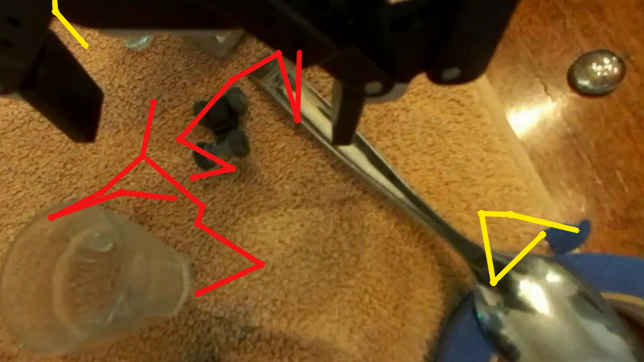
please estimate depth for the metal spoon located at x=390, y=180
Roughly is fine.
around 7 inches
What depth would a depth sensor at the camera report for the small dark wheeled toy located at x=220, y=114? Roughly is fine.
around 8 inches
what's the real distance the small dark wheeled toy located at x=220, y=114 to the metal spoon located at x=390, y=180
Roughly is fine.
around 3 inches
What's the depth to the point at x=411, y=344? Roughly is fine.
around 7 inches
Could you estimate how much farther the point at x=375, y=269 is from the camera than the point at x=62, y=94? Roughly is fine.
around 2 inches
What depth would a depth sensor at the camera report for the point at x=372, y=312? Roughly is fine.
around 7 inches
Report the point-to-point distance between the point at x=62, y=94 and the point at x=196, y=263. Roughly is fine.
around 4 inches
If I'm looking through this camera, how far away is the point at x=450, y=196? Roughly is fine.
around 8 inches
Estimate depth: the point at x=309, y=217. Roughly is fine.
around 8 inches
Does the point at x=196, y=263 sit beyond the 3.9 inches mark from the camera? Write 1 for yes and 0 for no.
1
